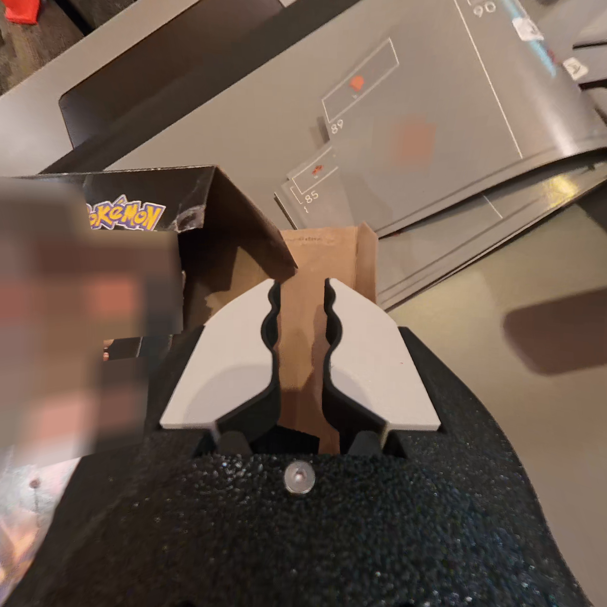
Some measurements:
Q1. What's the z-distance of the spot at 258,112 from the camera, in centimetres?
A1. 22.9

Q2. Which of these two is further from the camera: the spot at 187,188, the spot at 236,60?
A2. spot at 236,60

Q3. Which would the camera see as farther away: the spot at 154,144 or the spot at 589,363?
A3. spot at 154,144

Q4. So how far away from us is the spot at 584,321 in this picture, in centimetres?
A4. 15.0

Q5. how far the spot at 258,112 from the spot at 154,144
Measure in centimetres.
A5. 10.7

